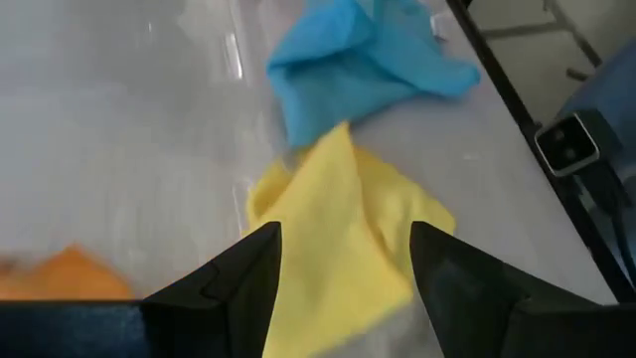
The left/right gap between the gripper fingers and the cyan towel at <356, 59> measures 0.02 m right.
Depth-wise, along the approach, the yellow towel at <345, 205> lies in front of the fingers by 0.11 m.
The gripper's remaining advance to be level with the cyan towel at <356, 59> is 0.23 m.
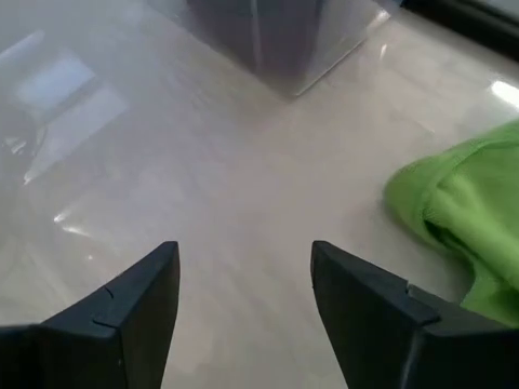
The left/right gap between the gripper fingers and the lime towel at <470, 196> measures 0.14 m right.
Depth-wise, along the approach, the lime towel at <470, 196> lies in front of the fingers by 0.09 m.
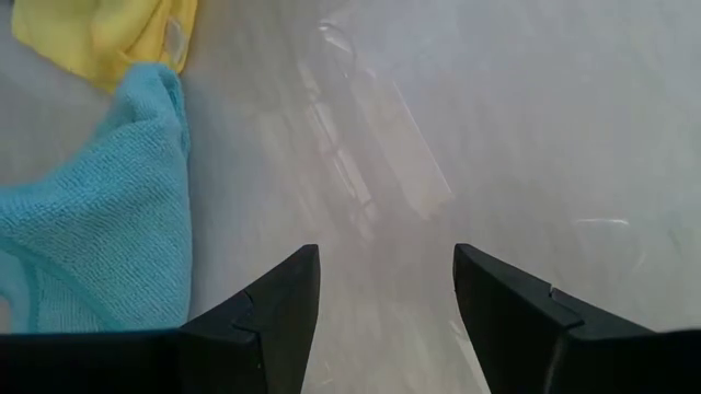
The left/right gap between the gripper fingers and the yellow towel at <95, 34> measures 0.17 m left.
Depth-wise, along the approach, the cyan towel at <95, 239> lies in front of the fingers by 0.05 m.
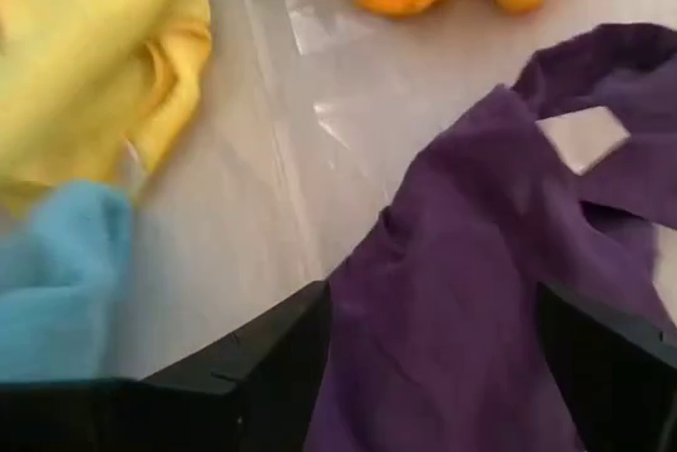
The left/right gap between the gripper fingers and the purple towel at <498, 224> measures 0.03 m right.
Depth-wise, along the approach, the cyan towel at <60, 261> lies in front of the fingers by 0.04 m.
